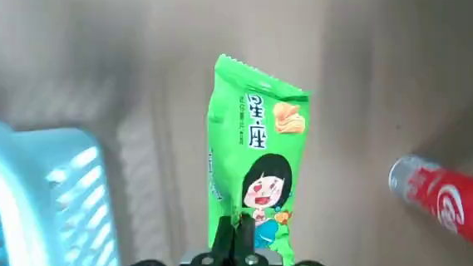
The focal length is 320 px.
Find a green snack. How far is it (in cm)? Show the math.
Pixel: (255, 159)
Opposite edges: (208, 156), (300, 166)
Size in the image = √((300 - 208)² + (166 - 156)²) = 93 px
Real size ≈ 4.5 cm
Depth = focal length × real size / size in the image = 320 × 4.5 / 93 = 15.5 cm
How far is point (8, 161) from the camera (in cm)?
15.2
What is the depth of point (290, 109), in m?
0.152
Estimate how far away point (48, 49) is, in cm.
31.4
